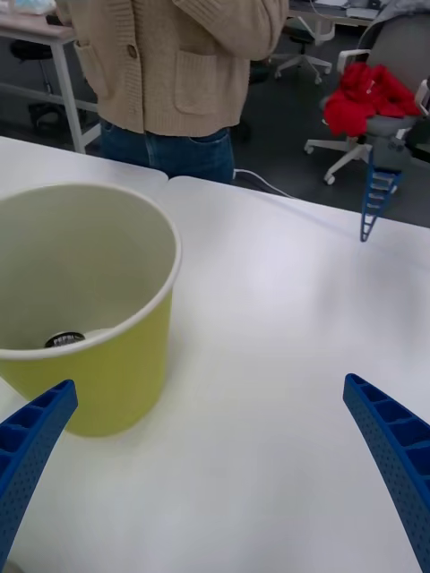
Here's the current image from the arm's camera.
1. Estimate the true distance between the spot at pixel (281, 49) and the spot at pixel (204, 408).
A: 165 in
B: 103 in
A
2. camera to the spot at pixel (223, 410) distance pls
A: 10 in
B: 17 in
B
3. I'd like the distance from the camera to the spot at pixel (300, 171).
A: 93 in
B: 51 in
A
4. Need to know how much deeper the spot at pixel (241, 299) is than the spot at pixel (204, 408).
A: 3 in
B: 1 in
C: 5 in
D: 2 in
C
